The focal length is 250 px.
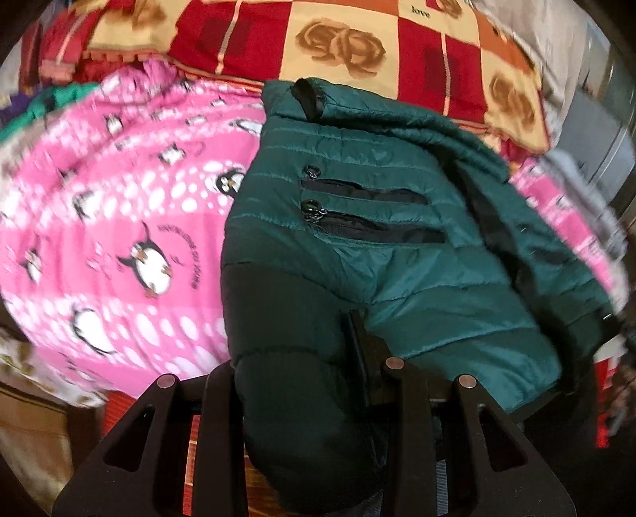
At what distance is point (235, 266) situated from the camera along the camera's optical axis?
115 millimetres

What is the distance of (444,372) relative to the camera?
0.101 m

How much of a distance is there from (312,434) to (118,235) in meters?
0.203

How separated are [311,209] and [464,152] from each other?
0.273m

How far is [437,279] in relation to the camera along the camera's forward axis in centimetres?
13.9

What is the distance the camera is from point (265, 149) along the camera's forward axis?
7.72 inches

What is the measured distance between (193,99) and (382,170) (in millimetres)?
453

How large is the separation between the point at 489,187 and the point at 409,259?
230mm

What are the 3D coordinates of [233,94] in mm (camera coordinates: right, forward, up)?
(-172, 413, 352)

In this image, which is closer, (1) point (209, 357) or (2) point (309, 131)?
(1) point (209, 357)

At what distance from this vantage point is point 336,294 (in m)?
0.122

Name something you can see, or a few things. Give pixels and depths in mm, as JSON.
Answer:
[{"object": "pink penguin blanket", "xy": [119, 222], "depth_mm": 161}, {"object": "dark green quilted jacket", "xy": [390, 247], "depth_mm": 150}]

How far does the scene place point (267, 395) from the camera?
68 mm

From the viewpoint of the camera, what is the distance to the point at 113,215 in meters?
0.163

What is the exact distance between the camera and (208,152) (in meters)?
0.218

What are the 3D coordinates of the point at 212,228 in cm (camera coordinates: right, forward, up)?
(-7.6, 16.8, 2.4)

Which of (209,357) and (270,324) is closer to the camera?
(270,324)

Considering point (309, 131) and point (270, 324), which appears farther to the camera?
point (309, 131)
